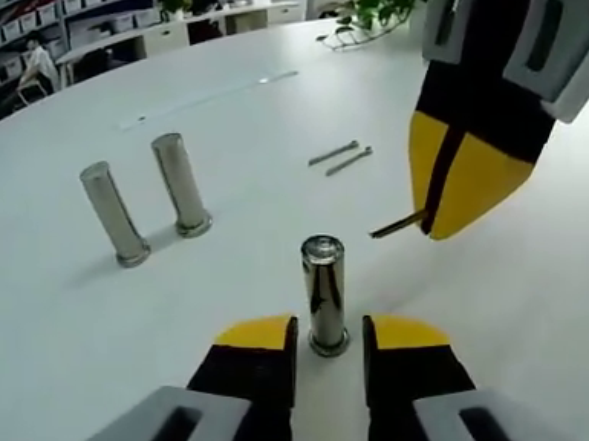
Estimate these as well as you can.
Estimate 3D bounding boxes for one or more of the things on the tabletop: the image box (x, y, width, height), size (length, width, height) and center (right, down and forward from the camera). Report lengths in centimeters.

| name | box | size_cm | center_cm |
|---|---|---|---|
| shiny metal cylinder | [301, 236, 48, 121] | [1.5, 0.9, 6.3] | [1.2, 3.4, 11.9] |

